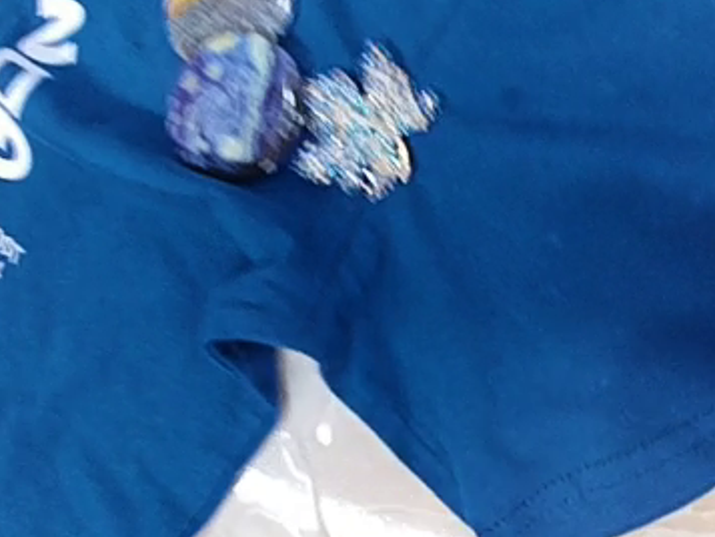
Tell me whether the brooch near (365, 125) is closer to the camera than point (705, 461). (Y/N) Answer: N
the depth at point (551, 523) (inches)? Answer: roughly 6.8 in
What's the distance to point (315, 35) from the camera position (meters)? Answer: roughly 0.193 m
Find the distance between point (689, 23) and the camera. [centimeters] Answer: roughly 16.1 cm
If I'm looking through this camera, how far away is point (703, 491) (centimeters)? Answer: roughly 16.1 cm
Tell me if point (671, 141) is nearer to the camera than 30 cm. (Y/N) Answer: Y
